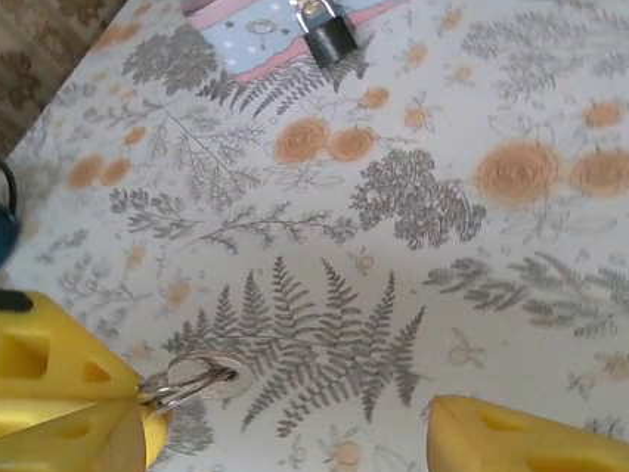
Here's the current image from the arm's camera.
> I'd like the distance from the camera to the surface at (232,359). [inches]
About 12.6 inches.
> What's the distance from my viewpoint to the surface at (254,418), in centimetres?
About 29.7 centimetres.
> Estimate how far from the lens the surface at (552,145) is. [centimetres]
About 30.9 centimetres.
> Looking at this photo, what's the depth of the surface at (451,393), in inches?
About 10.3 inches.
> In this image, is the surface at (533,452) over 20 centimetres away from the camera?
Nope.
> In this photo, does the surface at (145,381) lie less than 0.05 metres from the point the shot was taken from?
Nope.
